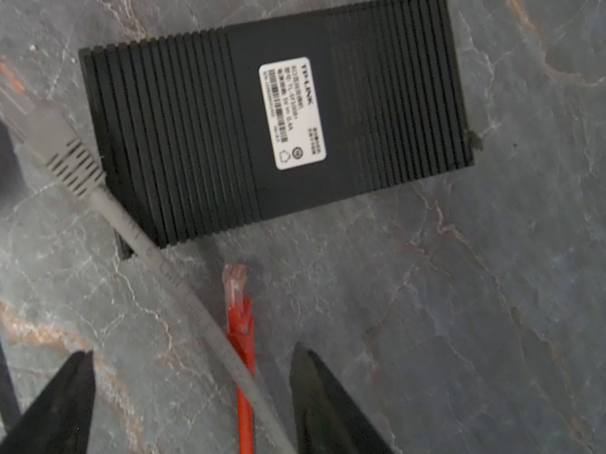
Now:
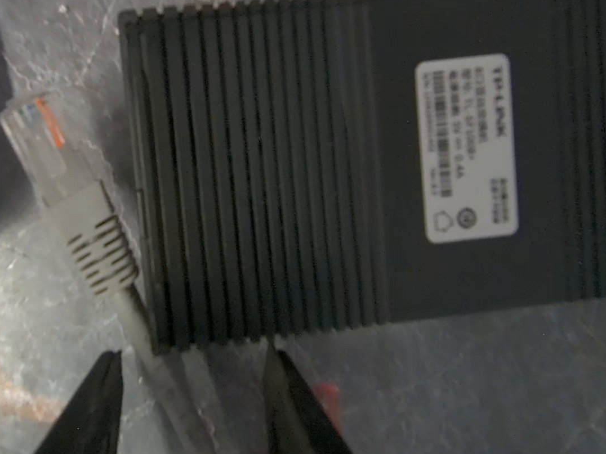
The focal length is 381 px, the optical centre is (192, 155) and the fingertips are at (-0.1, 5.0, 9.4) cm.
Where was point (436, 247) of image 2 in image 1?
[282, 171]
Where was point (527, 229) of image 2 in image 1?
[332, 155]
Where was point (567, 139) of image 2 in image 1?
[348, 102]
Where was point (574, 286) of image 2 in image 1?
[364, 184]
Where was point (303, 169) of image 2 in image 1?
[201, 134]
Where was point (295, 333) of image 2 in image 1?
[207, 235]
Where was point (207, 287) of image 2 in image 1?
[150, 213]
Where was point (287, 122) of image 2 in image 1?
[188, 108]
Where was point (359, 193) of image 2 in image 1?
[234, 145]
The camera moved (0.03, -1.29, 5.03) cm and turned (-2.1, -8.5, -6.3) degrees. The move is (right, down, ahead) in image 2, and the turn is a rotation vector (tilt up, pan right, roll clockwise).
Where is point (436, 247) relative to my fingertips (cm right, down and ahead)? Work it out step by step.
Same point in image 1: (282, 171)
Lens distortion: small
Without the rotation = (282, 171) rotated by (2.1, 8.5, 6.3) degrees = (342, 171)
Disparity in x = 342 - 436 = -94 px
Pixels from centre = 342 - 192 = 150 px
Depth = (focal length * move right - pixels from centre * move ahead) / disparity = (381 * 0.03 - 150 * 5.03) / (-94) = (11.43 - 754.5) / (-94) = -743.07 / (-94) = 7.9 cm
Right of the camera = (x - centre x) * depth / focal length = (436 - 192) * 7.9 / 381 = 5.1 cm
Down from the camera = (y - centre y) * depth / focal length = (247 - 155) * 7.9 / 381 = 1.9 cm
Offset = (right, down, depth) - fingertips = (5.1, 1.9, 7.9) - (-0.1, 5.0, 9.4) = (5.2, -3.1, -1.5) cm
Between the fingers? no
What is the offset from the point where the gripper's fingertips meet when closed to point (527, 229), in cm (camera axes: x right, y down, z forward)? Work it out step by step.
Same point in image 1: (332, 155)
Lens distortion: small
Without the rotation = (332, 155) rotated by (2.1, 8.5, 6.3) degrees = (400, 160)
Disparity in x = 400 - 527 = -127 px
Pixels from centre = 400 - 192 = 208 px
Depth = (focal length * move right - pixels from centre * move ahead) / disparity = (381 * 0.03 - 208 * 5.03) / (-127) = (11.43 - 1046.24) / (-127) = -1034.81 / (-127) = 8.1 cm
Right of the camera = (x - centre x) * depth / focal length = (527 - 192) * 8.1 / 381 = 7.1 cm
Down from the camera = (y - centre y) * depth / focal length = (229 - 155) * 8.1 / 381 = 1.6 cm
Offset = (right, down, depth) - fingertips = (7.1, 1.6, 8.1) - (-0.1, 5.0, 9.4) = (7.2, -3.4, -1.3) cm
Between the fingers? no
